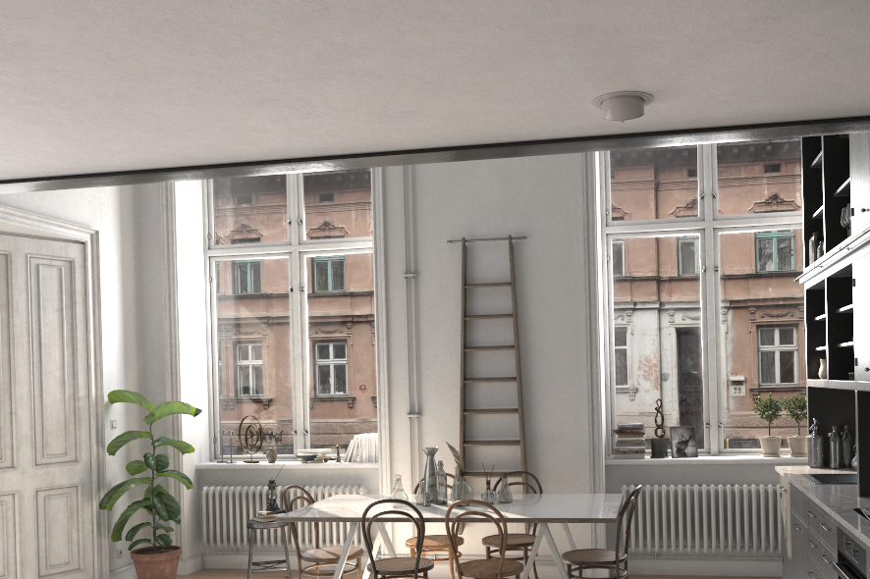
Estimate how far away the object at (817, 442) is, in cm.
622.2
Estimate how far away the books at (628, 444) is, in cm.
725.2
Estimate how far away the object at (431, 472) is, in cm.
619.5
